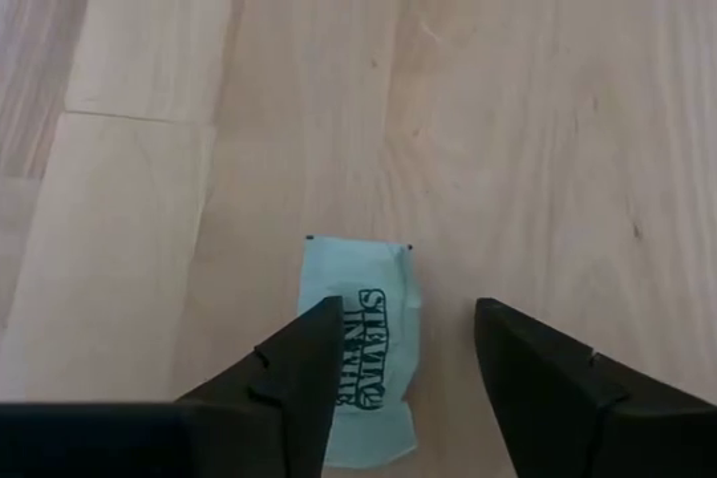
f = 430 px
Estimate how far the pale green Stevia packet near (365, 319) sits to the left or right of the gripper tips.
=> left by 1.0 cm
